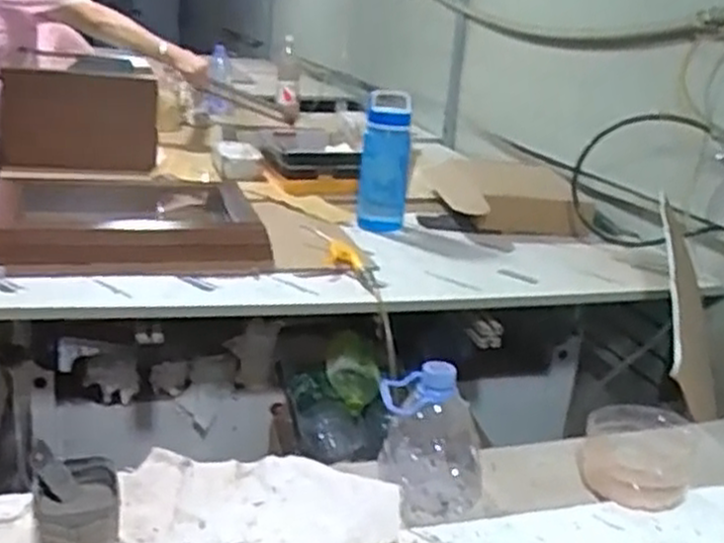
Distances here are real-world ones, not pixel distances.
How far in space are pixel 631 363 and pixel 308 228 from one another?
2.325ft

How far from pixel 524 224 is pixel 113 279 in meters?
0.91

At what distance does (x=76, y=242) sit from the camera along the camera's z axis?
1.36 metres

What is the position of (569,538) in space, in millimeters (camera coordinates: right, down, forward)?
(190, 244, 716)

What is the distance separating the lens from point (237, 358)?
5.542 feet

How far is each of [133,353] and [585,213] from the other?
40.81 inches

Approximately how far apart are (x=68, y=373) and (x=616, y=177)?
4.060ft

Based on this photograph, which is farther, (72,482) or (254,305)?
(254,305)

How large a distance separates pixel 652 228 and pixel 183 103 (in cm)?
160.6

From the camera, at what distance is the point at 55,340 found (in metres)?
1.65

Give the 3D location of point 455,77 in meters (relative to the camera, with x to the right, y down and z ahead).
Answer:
(0.317, -0.657, 2.656)

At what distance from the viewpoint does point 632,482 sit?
77.9 centimetres

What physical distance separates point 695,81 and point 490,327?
0.61 metres

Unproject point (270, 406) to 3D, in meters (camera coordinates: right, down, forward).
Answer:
(-0.200, 0.294, 1.712)

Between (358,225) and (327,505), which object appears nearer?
(327,505)

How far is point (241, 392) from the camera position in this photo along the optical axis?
1710mm

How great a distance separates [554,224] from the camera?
174.7 cm

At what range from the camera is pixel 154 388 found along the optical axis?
1.69 m

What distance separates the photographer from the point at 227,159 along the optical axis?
202.6 cm

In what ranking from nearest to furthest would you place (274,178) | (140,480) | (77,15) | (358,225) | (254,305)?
(140,480)
(254,305)
(358,225)
(274,178)
(77,15)

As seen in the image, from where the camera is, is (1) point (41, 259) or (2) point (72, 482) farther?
(1) point (41, 259)

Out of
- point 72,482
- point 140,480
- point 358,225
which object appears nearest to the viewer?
point 72,482

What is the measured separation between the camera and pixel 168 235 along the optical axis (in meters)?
1.44
